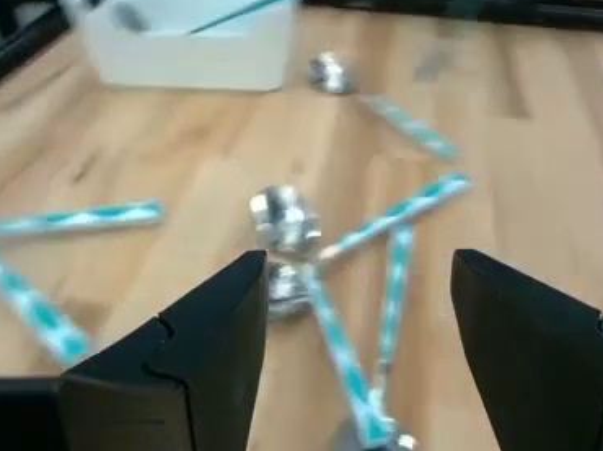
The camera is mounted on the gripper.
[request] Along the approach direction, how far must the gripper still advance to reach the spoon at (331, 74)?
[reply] about 395 millimeters
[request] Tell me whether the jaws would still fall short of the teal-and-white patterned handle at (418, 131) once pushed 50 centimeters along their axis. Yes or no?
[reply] no
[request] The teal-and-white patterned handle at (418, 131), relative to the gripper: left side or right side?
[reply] right
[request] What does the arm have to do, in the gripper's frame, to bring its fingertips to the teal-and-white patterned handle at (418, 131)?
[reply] right: 76 millimeters, down: 56 millimeters, forward: 337 millimeters
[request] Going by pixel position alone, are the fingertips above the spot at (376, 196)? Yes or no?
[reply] no
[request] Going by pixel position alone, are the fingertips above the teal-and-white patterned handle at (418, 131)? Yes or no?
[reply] no
